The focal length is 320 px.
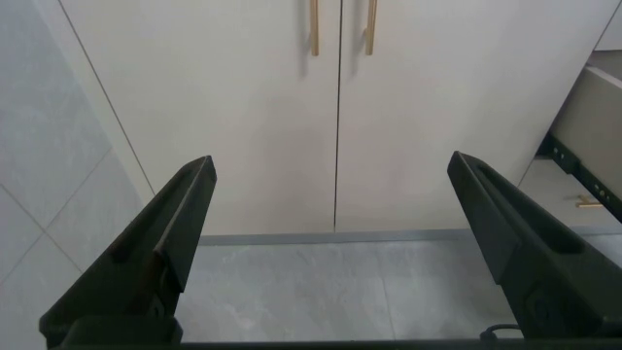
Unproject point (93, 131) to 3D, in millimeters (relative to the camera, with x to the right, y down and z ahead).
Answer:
(-386, -83, 569)

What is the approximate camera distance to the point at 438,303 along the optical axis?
80.5 cm

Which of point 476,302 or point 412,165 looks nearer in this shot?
point 412,165

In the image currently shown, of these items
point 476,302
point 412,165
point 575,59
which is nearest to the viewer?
point 575,59

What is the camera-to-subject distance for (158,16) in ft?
1.502

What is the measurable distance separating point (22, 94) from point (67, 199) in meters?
0.167

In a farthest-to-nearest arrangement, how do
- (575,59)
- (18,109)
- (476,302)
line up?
(476,302) > (575,59) > (18,109)

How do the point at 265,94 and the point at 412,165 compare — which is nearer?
the point at 265,94

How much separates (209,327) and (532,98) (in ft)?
2.825

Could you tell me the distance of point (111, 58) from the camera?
0.502 metres

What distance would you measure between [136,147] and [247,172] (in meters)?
0.221

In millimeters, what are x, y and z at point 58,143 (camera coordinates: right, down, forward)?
(-389, -53, 492)

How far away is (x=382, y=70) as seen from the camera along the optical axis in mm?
518

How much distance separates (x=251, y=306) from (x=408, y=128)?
0.594 metres

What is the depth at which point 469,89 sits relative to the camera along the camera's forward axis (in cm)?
54.3

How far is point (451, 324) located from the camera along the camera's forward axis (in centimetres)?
77.1

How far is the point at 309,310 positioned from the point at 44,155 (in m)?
0.645

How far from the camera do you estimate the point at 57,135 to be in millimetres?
490

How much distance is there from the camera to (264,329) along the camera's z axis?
78.6 cm

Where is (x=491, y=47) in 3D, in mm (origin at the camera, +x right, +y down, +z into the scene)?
(286, -204, 492)

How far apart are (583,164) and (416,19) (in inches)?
15.72

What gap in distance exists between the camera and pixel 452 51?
0.496 metres
